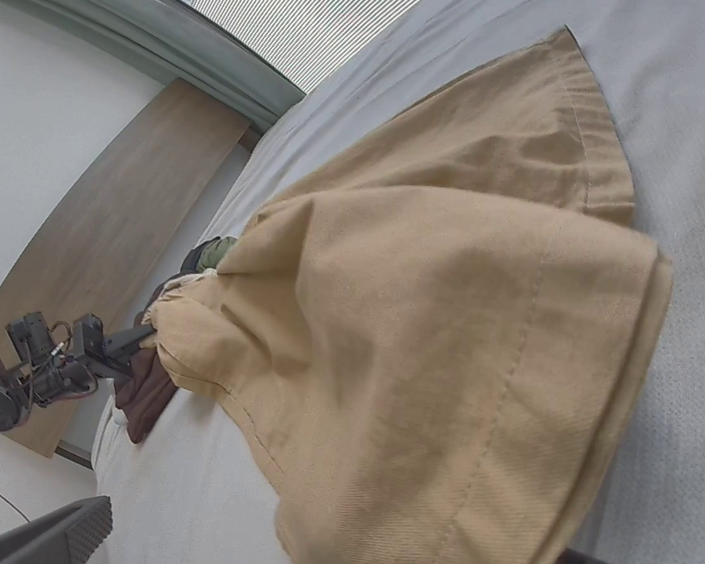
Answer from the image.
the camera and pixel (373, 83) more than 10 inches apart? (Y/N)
Y
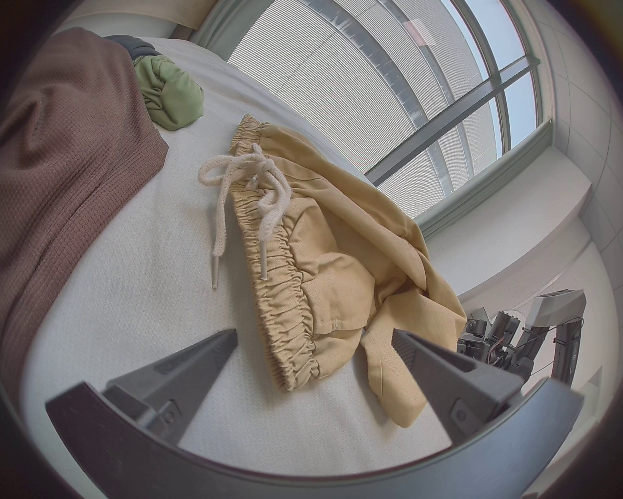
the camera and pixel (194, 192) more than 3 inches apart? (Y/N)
Y
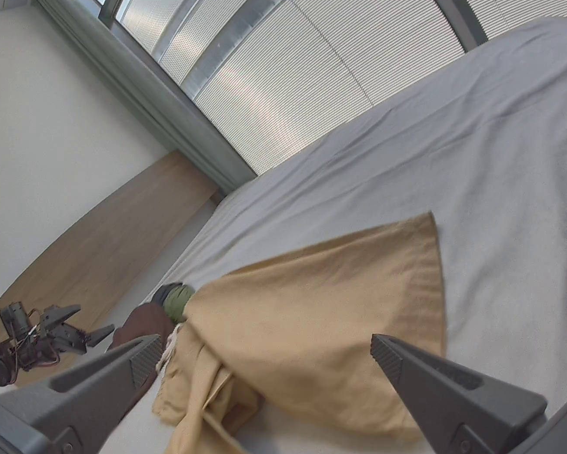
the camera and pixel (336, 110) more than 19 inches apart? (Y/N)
Y
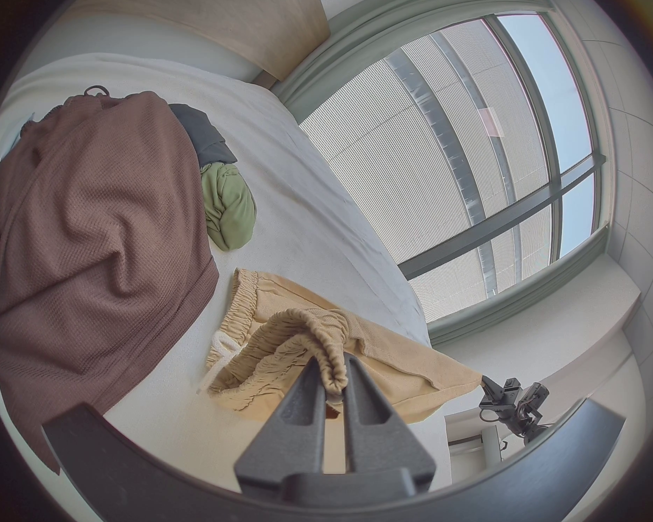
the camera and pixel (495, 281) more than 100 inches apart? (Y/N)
N
